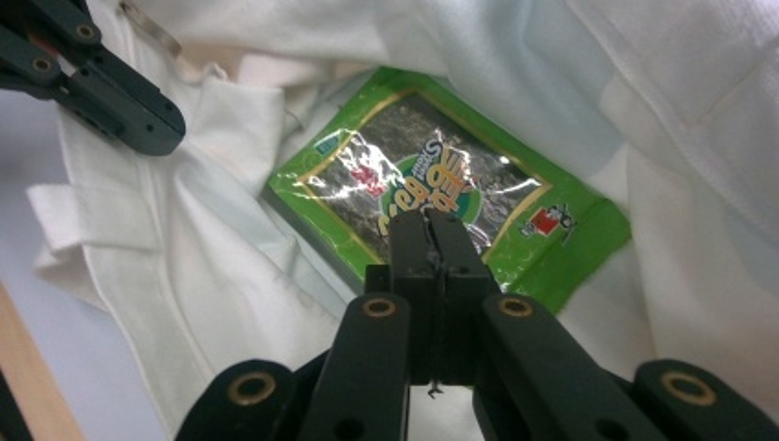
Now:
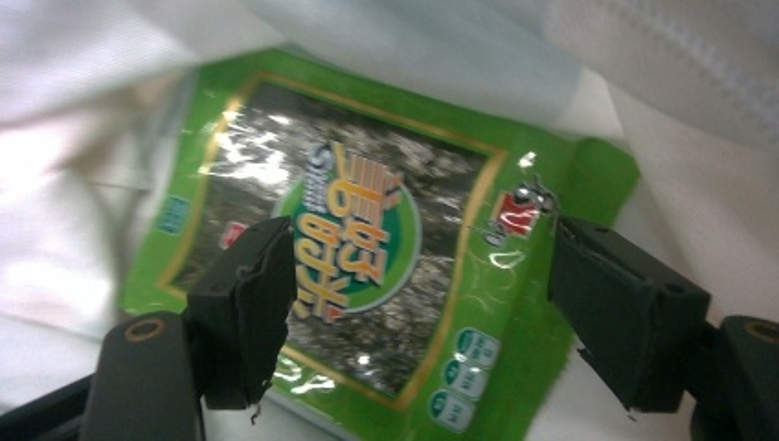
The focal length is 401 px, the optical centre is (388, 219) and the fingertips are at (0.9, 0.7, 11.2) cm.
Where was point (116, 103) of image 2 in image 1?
[326, 68]
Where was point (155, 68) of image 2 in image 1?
[364, 57]
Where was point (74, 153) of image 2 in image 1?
[293, 83]
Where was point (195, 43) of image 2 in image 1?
[393, 54]
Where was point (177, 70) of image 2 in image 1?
[372, 63]
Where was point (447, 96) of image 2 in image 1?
[528, 138]
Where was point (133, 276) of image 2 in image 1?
[281, 168]
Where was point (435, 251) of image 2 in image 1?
[485, 226]
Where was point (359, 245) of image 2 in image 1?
[437, 206]
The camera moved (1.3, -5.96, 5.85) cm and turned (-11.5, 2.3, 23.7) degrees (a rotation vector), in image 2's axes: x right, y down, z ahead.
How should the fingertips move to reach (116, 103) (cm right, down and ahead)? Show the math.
In image 1: (326, 68)
Lens distortion: small
Corrected for the turn = (326, 68) rotated by (11.5, -2.3, -23.7) degrees = (224, 15)
Disparity in x = 224 - 116 = 108 px
Pixels from centre = 224 - 388 = -164 px
Depth = (focal length · move right - pixels from centre · move ahead) / disparity = (401 · 1.3 - (-164) · 5.85) / 108 = (521.3 - (-959.4)) / 108 = 1480.7 / 108 = 13.7 cm
Right of the camera = (x - centre x) · depth / focal length = (116 - 388) · 13.7 / 401 = -9.3 cm
Down from the camera = (y - centre y) · depth / focal length = (103 - 219) · 13.7 / 401 = -4.0 cm
Offset = (right, down, depth) - fingertips = (-9.3, -4.0, 13.7) - (0.9, 0.7, 11.2) = (-10.2, -4.7, 2.5) cm
If I closed now, would that point be between the fingertips? no
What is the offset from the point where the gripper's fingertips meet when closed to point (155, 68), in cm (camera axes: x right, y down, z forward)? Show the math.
In image 1: (364, 57)
Lens distortion: small
Corrected for the turn = (364, 57) rotated by (11.5, -2.3, -23.7) degrees = (257, -15)
Disparity in x = 257 - 155 = 102 px
Pixels from centre = 257 - 388 = -131 px
Depth = (focal length · move right - pixels from centre · move ahead) / disparity = (401 · 1.3 - (-131) · 5.85) / 102 = (521.3 - (-766.35)) / 102 = 1287.65 / 102 = 12.6 cm
Right of the camera = (x - centre x) · depth / focal length = (155 - 388) · 12.6 / 401 = -7.3 cm
Down from the camera = (y - centre y) · depth / focal length = (68 - 219) · 12.6 / 401 = -4.7 cm
Offset = (right, down, depth) - fingertips = (-7.3, -4.7, 12.6) - (0.9, 0.7, 11.2) = (-8.2, -5.4, 1.4) cm
If I closed now, would that point be between the fingertips? no
